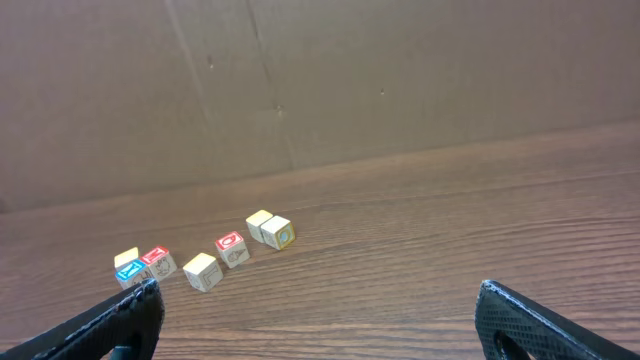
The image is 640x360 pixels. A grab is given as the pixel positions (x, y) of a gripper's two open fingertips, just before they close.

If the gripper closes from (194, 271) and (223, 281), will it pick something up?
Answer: Yes

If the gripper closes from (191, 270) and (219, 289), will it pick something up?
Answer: Yes

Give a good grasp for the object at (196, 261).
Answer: [[183, 277], [216, 291]]

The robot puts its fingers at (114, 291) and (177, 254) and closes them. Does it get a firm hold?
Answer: Yes

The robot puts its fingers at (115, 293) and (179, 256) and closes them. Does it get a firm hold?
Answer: Yes

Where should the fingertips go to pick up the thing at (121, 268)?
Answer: [[115, 288], [175, 254]]

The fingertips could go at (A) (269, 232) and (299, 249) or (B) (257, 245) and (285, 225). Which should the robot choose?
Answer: B

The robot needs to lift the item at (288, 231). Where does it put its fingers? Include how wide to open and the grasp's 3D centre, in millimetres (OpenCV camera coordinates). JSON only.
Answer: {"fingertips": [[262, 254], [303, 227]], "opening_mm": 68, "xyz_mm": [-44, 83, 433]}

